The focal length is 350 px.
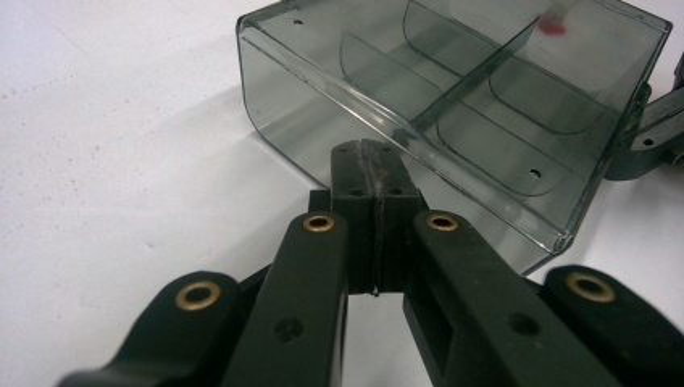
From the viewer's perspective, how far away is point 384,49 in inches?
8.11

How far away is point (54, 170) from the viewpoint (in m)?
0.128

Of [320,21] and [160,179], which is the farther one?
[320,21]

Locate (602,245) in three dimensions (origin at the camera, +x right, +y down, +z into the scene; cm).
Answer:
(11.4, 2.3, 15.3)

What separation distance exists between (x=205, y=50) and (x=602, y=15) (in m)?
0.218

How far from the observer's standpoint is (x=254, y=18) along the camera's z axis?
126mm

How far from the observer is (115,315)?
103 millimetres

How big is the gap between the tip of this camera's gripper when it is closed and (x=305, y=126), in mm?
33

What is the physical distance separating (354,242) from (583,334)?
0.047m

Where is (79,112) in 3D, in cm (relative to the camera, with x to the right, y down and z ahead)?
(-11.0, -3.4, 14.6)

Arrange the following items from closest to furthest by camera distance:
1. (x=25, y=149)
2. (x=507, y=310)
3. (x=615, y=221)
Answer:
(x=507, y=310)
(x=25, y=149)
(x=615, y=221)

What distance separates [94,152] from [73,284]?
0.179 ft

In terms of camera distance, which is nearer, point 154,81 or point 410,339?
point 410,339

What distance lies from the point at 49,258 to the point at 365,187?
0.338 ft

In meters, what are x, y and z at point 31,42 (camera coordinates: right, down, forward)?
(-0.148, -0.072, 0.166)

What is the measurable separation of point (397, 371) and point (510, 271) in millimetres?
62

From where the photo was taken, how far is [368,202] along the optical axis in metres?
0.084

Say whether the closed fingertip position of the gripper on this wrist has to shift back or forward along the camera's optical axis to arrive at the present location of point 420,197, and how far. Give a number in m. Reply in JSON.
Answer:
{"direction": "back", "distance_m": 0.024}

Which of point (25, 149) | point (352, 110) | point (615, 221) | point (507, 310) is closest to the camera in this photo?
point (507, 310)

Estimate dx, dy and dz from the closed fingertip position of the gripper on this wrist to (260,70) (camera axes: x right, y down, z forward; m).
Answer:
(-0.034, -0.039, 0.016)

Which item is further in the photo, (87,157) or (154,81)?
(154,81)

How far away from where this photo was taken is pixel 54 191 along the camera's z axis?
123 mm

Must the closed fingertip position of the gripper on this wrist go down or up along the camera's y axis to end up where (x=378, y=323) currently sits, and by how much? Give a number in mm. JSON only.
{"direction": "down", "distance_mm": 47}

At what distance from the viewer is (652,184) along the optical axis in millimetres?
181

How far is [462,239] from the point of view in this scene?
0.234 feet

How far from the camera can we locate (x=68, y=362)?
9.5cm

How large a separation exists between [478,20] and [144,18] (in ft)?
0.684
